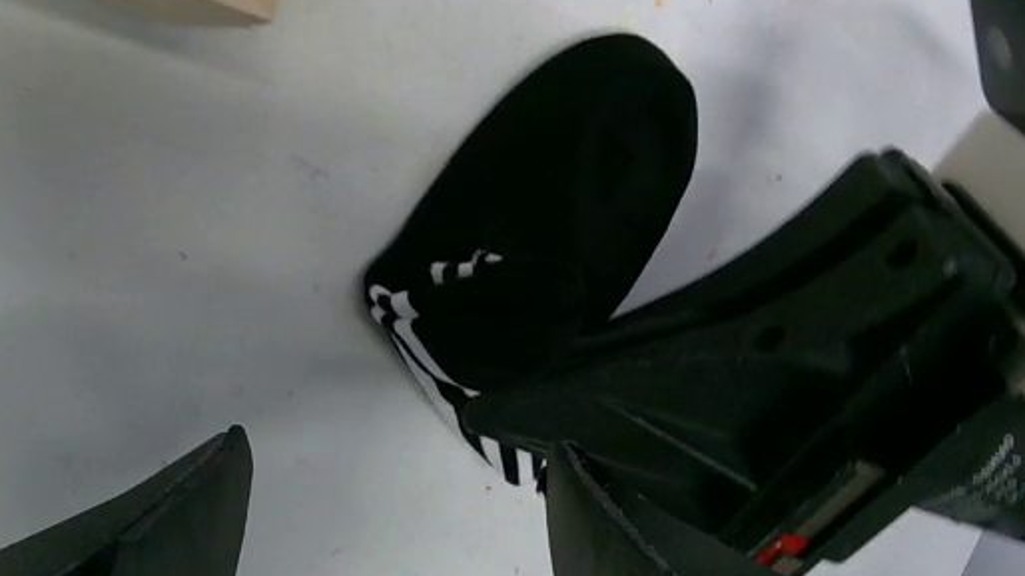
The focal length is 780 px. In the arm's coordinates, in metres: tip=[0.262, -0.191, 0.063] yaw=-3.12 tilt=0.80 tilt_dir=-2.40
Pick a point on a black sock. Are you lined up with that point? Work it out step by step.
Black sock: at (561, 200)
Spot straight below the gripper: (267, 365)
Gap right in the image ≈ 0.083 m
Gap up in the image ≈ 0.034 m
Image right, in the arm's axes = (cos(yaw), sin(yaw)) = (cos(-3.12), sin(-3.12)) = (-1.000, -0.022)
Image up, in the arm's axes = (-sin(yaw), cos(yaw)) = (0.022, -1.000)
Move = gap right × image right + gap up × image up = 0.083 × (-1.000, -0.022) + 0.034 × (0.022, -1.000) = (-0.082, -0.036) m
Target = tip + move = (0.262, -0.191) + (-0.082, -0.036) = (0.180, -0.227) m
Length of the move = √((-0.082)² + (-0.036)²) = 0.090 m
Lined up (within 0.02 m)? 0.090 ≥ 0.02, so no
